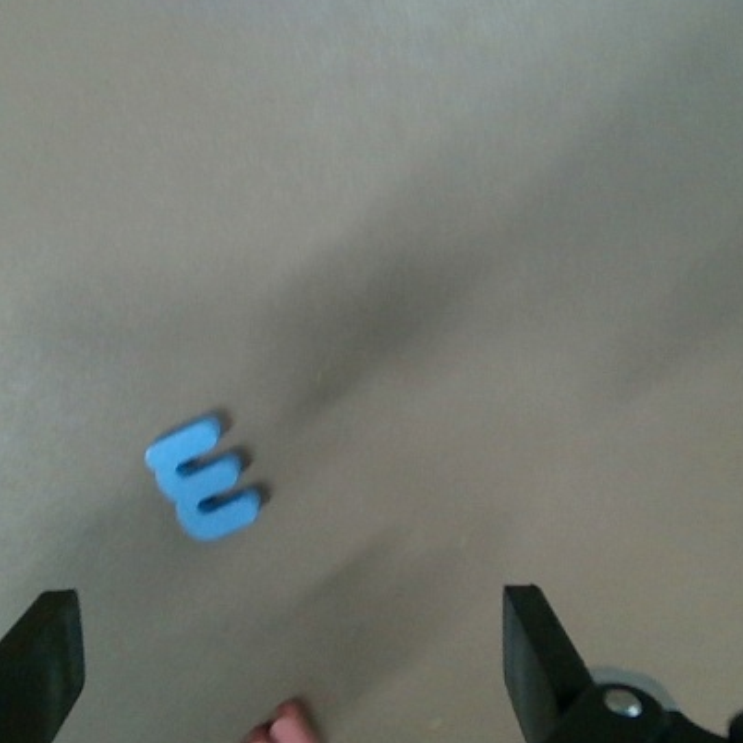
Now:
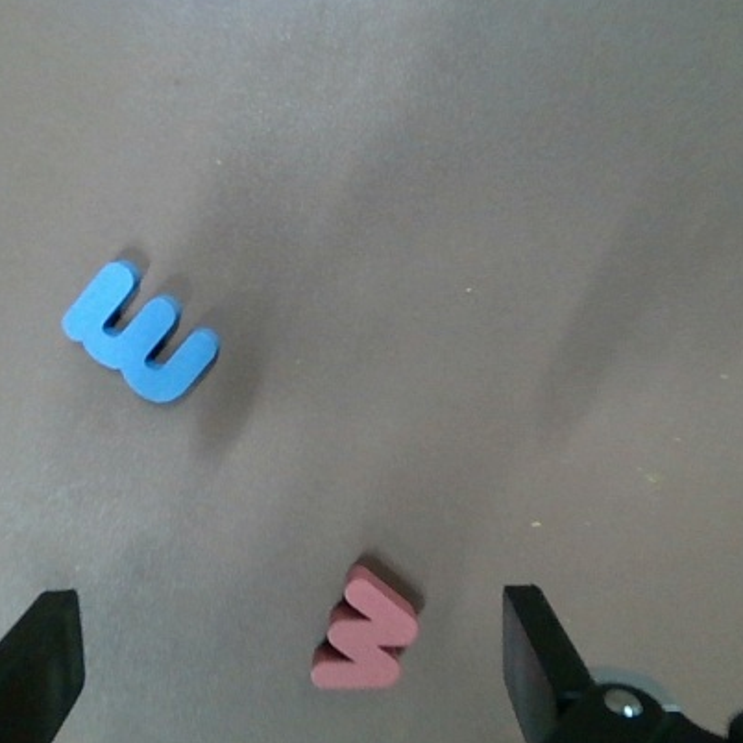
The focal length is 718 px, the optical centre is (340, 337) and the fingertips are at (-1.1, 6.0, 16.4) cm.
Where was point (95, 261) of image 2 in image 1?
[189, 408]
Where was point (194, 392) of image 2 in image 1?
[228, 538]
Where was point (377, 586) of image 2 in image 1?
[296, 725]
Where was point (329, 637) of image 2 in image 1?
out of view
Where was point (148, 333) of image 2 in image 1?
[210, 485]
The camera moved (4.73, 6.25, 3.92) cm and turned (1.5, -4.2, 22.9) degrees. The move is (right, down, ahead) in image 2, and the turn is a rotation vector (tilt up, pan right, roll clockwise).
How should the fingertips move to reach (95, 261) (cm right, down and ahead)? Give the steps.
Match in image 1: (189, 408)
Lens distortion: small
With the camera's turn undone = (189, 408) rotated by (-1.5, 4.2, -22.9) degrees = (284, 468)
Shift in y = 468 - 261 = 207 px
Pixels from centre = 468 - 337 = 131 px
Depth = (focal length * move down - pixels from centre * move ahead) / shift = (718 * 6.25 - 131 * 3.92) / 207 = (4487.5 - 513.52) / 207 = 3973.98 / 207 = 19.2 cm
Right of the camera = (x - centre x) * depth / focal length = (95 - 340) * 19.2 / 718 = -6.6 cm
Down from the camera = (y - centre y) * depth / focal length = (261 - 337) * 19.2 / 718 = -2.0 cm
From the fingertips = (right, down, depth) - fingertips = (-6.6, -2.0, 19.2) - (-1.1, 6.0, 16.4) = (-5.5, -8.0, 2.8) cm
Would closing now pinch that exact spot? no
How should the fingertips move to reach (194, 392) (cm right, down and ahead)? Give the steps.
Match in image 1: (228, 538)
Lens distortion: small
With the camera's turn undone = (228, 538) rotated by (-1.5, 4.2, -22.9) degrees = (370, 575)
Shift in y = 575 - 392 = 183 px
Pixels from centre = 575 - 337 = 238 px
Depth = (focal length * move down - pixels from centre * move ahead) / shift = (718 * 6.25 - 238 * 3.92) / 183 = (4487.5 - 932.96) / 183 = 3554.54 / 183 = 19.4 cm
Right of the camera = (x - centre x) * depth / focal length = (194 - 340) * 19.4 / 718 = -3.9 cm
Down from the camera = (y - centre y) * depth / focal length = (392 - 337) * 19.4 / 718 = 1.5 cm
From the fingertips = (right, down, depth) - fingertips = (-3.9, 1.5, 19.4) - (-1.1, 6.0, 16.4) = (-2.8, -4.5, 3.0) cm
Would closing now pinch that exact spot? no
